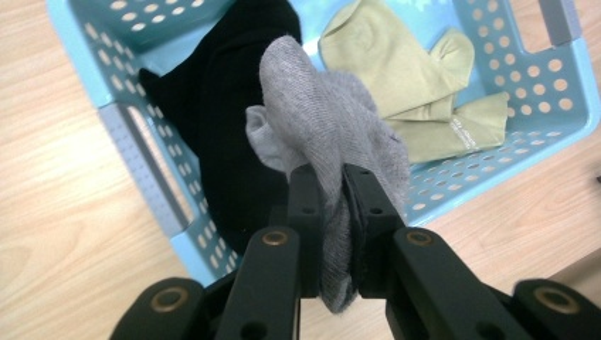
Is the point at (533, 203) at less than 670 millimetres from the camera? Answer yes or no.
Yes.

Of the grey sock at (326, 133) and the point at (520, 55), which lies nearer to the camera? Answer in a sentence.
Between the grey sock at (326, 133) and the point at (520, 55), the one that comes first in depth is the grey sock at (326, 133).

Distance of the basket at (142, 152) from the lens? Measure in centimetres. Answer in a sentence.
Measured from the camera, the basket at (142, 152) is 16.7 centimetres away.

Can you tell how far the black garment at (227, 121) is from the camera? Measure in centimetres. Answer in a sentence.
The distance from the camera to the black garment at (227, 121) is 23.5 centimetres.

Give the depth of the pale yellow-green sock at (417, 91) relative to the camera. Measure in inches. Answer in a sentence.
The estimated depth of the pale yellow-green sock at (417, 91) from the camera is 10.2 inches.

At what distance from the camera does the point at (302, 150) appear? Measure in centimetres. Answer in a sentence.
Looking through the camera, the point at (302, 150) is about 10.7 centimetres away.

